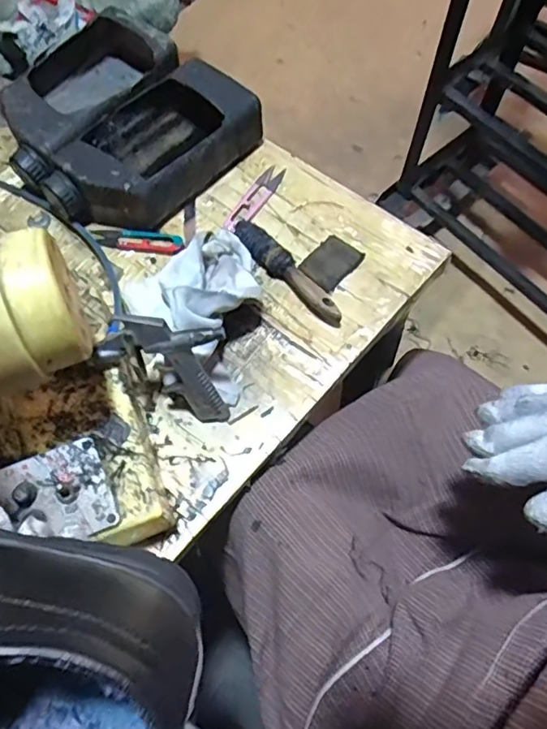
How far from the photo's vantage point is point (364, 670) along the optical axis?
412mm

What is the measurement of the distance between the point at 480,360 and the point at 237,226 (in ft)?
2.141

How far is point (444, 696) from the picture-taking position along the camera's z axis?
1.195 ft

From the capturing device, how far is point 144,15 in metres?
1.005

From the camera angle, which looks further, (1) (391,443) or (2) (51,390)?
(1) (391,443)

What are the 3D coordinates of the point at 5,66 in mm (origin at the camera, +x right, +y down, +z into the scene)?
(-556, -619, 1173)

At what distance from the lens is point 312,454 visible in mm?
498

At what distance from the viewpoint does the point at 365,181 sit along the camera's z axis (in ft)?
4.145

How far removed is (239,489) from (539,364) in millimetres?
797

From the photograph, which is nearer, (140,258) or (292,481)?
(292,481)

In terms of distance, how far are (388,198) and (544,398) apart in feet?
2.655

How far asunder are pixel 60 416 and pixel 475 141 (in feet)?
3.348

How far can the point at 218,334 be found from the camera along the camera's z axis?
0.436 metres

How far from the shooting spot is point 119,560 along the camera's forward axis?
282mm

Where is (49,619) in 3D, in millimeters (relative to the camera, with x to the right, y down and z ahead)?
(-82, 93, 207)

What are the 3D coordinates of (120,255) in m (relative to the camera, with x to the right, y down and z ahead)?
(-0.156, -0.111, 0.575)

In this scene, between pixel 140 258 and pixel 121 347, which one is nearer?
pixel 121 347

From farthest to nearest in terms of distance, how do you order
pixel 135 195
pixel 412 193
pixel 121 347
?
pixel 412 193 > pixel 135 195 > pixel 121 347

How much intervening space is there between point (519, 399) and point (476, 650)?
0.168 m

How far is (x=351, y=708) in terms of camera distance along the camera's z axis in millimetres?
393

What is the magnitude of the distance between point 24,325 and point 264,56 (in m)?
1.294

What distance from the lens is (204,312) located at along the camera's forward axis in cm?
47.2

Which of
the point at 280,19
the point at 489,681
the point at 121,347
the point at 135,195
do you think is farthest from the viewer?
the point at 280,19
